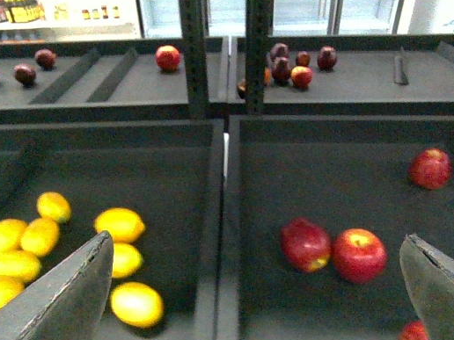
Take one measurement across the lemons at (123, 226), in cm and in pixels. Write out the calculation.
Actual size ≈ 8.2 cm
Edge pixels: (101, 213), (139, 235)
Apparent size = √((139 − 101)² + (235 − 213)²) = 44 px
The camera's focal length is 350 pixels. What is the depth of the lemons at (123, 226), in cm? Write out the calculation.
Distance = focal length × actual size / apparent size = 350 × 8.2 / 44 = 65.2 cm
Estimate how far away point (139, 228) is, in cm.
63.4
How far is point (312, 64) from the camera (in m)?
1.438
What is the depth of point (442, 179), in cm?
72.1
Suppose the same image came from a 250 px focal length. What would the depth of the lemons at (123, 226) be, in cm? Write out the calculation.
Distance = focal length × actual size / apparent size = 250 × 8.2 / 44 = 46.6 cm
